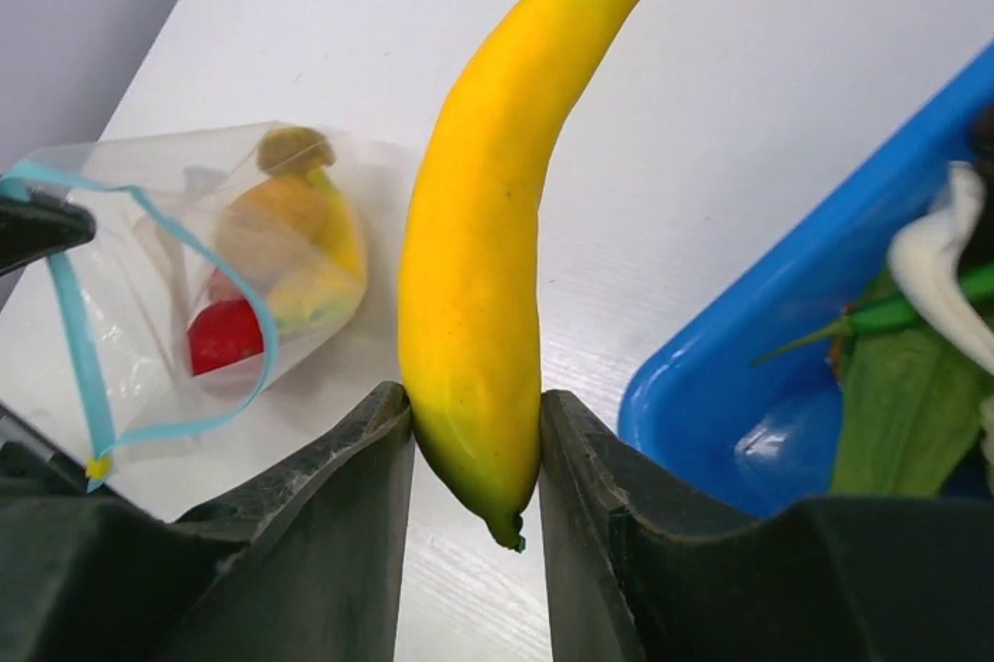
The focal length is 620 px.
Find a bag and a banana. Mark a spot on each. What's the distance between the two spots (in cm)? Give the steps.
Bag: at (254, 233), depth ≈ 39.7 cm
Banana: at (468, 258), depth ≈ 13.8 cm
Offset across the image ≈ 15.2 cm
Depth offset = 39.7 - 13.8 = 25.9 cm
Straight-line distance = √(offset across the image² + depth offset²) = √(15.2² + 25.9²) = 30.0 cm
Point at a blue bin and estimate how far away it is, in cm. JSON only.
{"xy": [733, 423], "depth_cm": 34.9}
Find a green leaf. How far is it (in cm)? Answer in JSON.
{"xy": [913, 384], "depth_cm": 28.3}
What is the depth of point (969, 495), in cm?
28.6
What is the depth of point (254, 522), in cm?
6.4
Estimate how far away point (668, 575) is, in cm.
5.0
